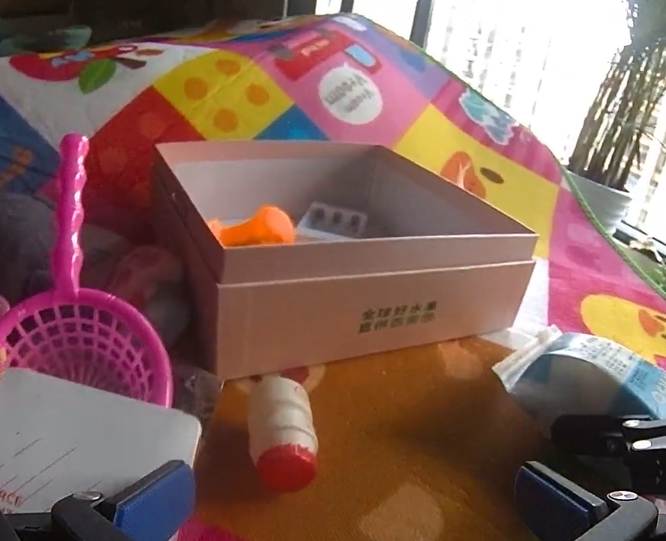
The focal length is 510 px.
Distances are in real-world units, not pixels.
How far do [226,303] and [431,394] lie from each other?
113 mm

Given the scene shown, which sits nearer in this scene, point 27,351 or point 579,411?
point 27,351

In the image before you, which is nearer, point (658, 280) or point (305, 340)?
point (305, 340)

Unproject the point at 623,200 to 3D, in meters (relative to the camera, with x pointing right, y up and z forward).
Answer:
(0.999, 0.275, 1.552)

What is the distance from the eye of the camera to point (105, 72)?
389 millimetres

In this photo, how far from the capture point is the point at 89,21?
80.6 cm

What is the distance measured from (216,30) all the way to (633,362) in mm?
721

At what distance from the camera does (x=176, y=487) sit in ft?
0.38

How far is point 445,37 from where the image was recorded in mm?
2618

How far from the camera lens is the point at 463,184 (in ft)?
1.83

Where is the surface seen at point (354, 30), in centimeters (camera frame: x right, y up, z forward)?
(2.5, 31.4, 60.9)

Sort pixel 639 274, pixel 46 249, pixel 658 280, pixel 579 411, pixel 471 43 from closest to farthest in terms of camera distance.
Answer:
pixel 579 411, pixel 46 249, pixel 639 274, pixel 658 280, pixel 471 43

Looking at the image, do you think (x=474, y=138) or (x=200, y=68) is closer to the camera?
(x=200, y=68)

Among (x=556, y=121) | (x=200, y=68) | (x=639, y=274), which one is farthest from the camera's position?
(x=556, y=121)

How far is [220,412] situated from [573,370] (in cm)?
16.2

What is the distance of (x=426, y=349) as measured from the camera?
0.28 m

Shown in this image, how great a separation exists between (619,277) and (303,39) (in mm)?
421

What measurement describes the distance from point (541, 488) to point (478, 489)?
94mm

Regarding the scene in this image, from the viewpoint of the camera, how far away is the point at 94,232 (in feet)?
1.17

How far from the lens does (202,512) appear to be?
165 millimetres

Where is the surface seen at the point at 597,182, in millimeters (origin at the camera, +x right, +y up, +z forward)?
(939, 345, 1632)

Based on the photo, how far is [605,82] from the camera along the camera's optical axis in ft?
5.19

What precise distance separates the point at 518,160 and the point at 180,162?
43.5cm
